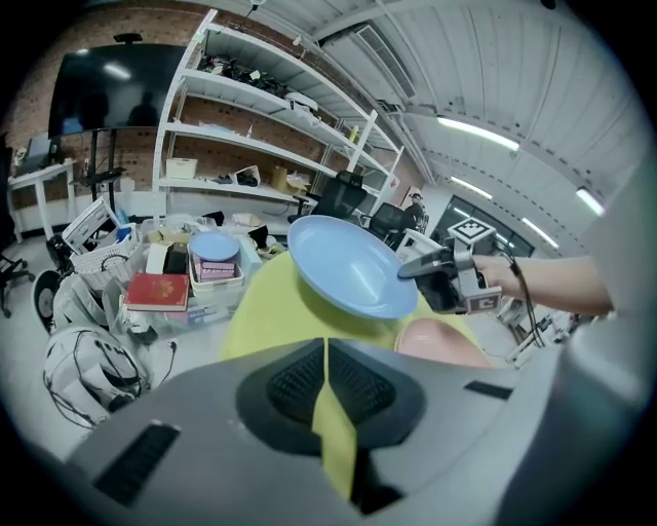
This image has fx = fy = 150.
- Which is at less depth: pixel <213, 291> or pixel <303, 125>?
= pixel <213, 291>
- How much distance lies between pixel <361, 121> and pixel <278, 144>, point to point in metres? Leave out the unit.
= 1.13
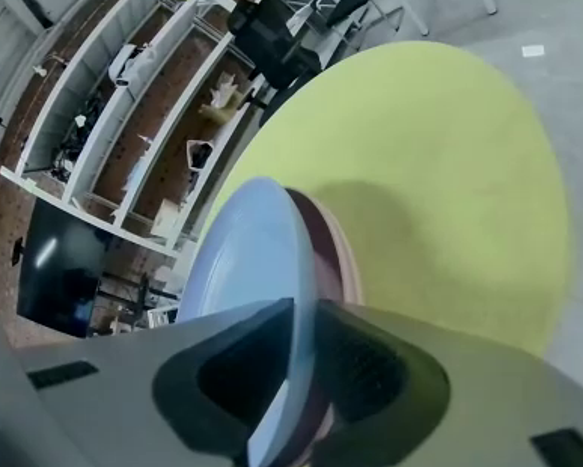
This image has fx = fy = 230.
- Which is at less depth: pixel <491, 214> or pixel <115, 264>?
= pixel <491, 214>
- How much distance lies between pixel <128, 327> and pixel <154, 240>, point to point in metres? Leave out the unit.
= 1.19
